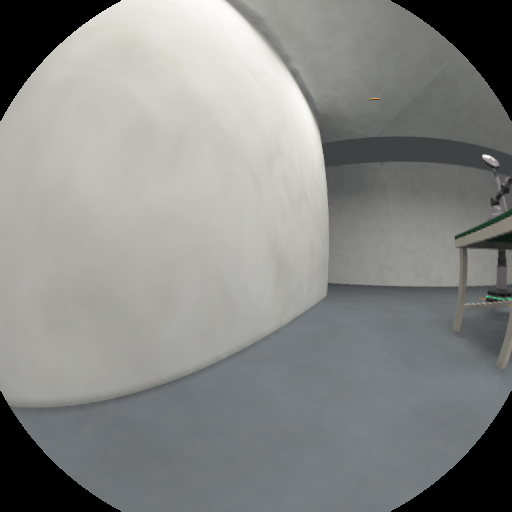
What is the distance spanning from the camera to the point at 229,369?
0.658 metres

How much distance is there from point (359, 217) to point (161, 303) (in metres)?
5.991

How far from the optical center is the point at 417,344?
66.7 centimetres

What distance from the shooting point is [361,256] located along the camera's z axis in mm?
4879

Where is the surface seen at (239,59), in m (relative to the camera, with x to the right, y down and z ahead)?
(-0.132, -1.574, 0.741)

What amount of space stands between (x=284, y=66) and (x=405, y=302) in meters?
4.195

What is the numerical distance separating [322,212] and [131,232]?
2527 mm

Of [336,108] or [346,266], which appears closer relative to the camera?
[336,108]

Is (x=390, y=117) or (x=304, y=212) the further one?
(x=390, y=117)

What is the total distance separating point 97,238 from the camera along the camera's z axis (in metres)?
0.334

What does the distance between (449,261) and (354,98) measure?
5406mm

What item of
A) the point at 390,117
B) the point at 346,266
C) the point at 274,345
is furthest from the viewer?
the point at 346,266

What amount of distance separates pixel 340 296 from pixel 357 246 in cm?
306.1

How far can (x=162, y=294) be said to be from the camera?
0.515 m

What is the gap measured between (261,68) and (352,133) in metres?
3.553

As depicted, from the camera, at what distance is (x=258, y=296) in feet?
3.291

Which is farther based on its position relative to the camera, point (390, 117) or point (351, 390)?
point (390, 117)

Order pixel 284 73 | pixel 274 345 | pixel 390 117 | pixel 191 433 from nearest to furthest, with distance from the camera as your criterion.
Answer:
pixel 191 433 < pixel 274 345 < pixel 284 73 < pixel 390 117

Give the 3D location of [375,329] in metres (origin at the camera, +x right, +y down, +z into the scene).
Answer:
(0.953, 0.586, 1.074)

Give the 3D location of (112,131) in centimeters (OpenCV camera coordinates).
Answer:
(-44.5, -38.6, 30.6)

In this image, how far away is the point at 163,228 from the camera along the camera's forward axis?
1.698ft

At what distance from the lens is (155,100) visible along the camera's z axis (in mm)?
393

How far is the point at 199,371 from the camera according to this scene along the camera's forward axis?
1.996ft
